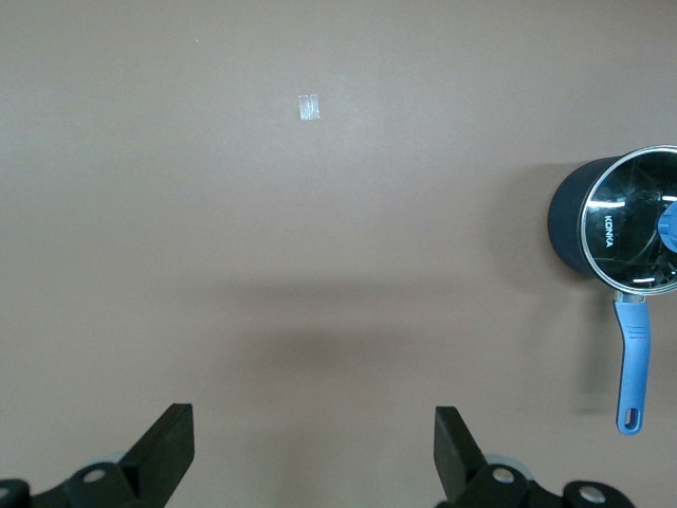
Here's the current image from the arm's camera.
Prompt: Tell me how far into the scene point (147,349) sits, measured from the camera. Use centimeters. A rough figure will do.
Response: ~57 cm

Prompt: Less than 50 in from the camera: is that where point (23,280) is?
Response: Yes

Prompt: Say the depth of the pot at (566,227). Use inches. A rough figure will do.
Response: ~20 in

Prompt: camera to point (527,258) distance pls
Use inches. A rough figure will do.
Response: ~22 in

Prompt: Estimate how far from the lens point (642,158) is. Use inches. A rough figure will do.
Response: ~18 in

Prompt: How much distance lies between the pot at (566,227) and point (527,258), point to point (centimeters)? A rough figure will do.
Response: ~7 cm

